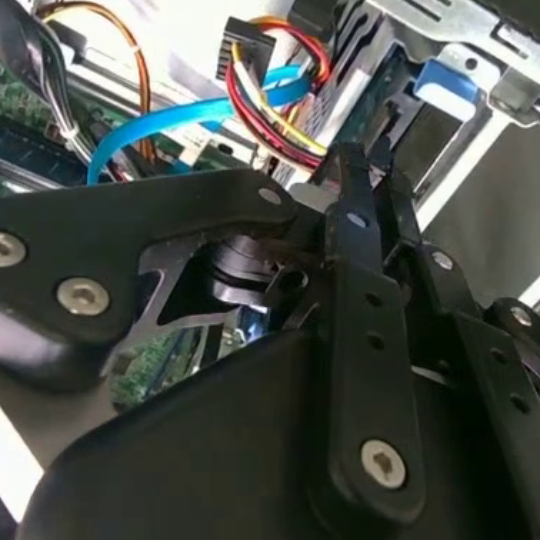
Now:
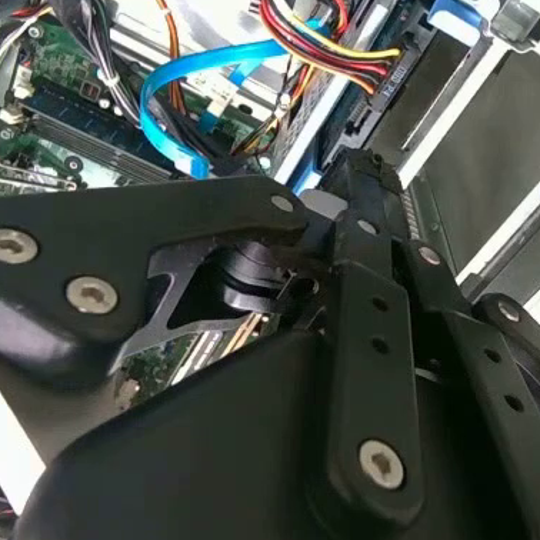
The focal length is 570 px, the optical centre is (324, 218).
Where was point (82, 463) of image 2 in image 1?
on the gripper
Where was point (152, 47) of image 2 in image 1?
[122, 84]
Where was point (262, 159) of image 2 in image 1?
hidden
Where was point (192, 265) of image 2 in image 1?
on the gripper
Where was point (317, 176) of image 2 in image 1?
hidden
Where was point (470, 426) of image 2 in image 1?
on the gripper
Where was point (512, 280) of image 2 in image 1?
hidden
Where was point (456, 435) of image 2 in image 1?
on the gripper
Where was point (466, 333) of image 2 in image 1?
on the gripper
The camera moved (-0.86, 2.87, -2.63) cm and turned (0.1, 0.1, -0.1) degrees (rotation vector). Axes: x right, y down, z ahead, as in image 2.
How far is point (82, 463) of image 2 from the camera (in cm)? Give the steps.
Same point in image 1: it moves with the camera, so can't triangulate
Depth ≈ 5.5 cm
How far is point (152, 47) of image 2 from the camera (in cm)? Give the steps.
Same point in image 1: (122, 84)
Lens distortion: small
Corrected for the turn = (122, 84) rotated by (-0.1, -0.1, 0.1) degrees = (121, 85)
Parallax in y = 85 − 47 = 38 px
Pixels from centre = 85 − 218 = -133 px
Depth = (focal length × move down − pixels from centre × move ahead) ÷ parallax = (570 × 2.87 − (-133) × (-2.63)) ÷ 38 = (1635.9 − 349.79) ÷ 38 = 1286.11 ÷ 38 = 33.8 cm
